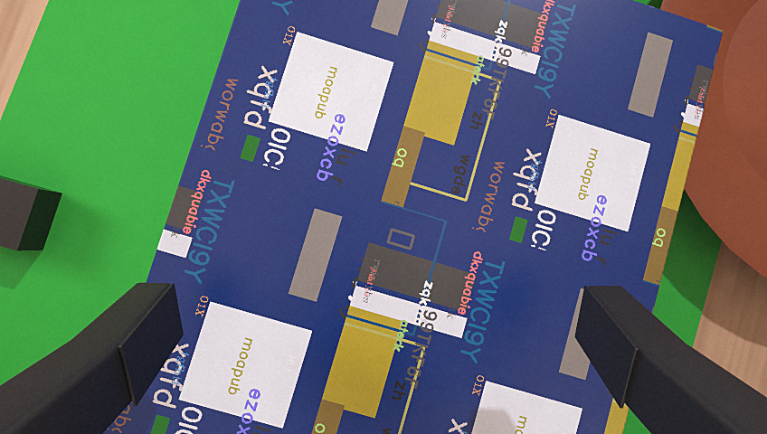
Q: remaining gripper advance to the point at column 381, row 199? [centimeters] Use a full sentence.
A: The approach-axis offset between the TCP and the point at column 381, row 199 is 3.5 cm.
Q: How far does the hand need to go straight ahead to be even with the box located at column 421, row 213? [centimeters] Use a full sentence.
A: The box located at column 421, row 213 lies ahead of the gripper tips, along the gripper axis, by 3.4 cm.
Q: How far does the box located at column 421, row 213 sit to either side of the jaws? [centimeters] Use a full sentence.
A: The lateral move that lines the hand up with the box located at column 421, row 213 is 1.2 cm to the right.
